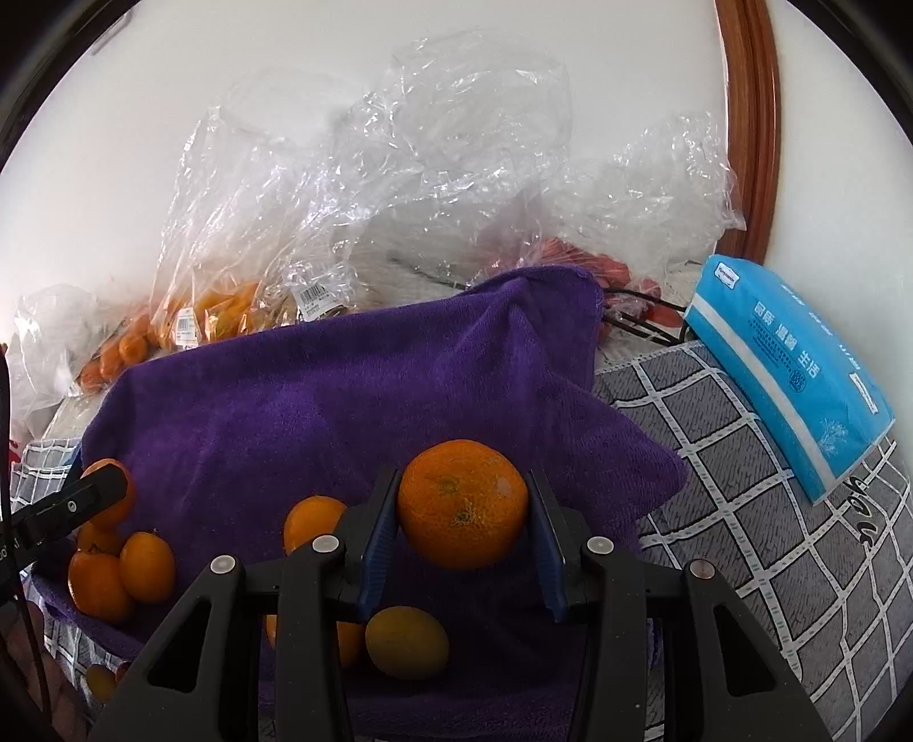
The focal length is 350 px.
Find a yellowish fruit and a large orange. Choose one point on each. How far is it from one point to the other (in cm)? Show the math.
Yellowish fruit: pixel (407, 642), depth ~ 8.4 cm
Large orange: pixel (464, 498), depth ~ 9.5 cm
Difference across the image ~ 4.8 cm
Depth difference = 9.5 - 8.4 = 1.1 cm
Straight-line distance = sqrt(difference across the image**2 + depth difference**2) = sqrt(4.8**2 + 1.1**2) = 4.9 cm
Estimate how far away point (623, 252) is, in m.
0.265
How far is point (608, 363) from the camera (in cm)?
20.3
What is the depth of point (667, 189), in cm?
24.0
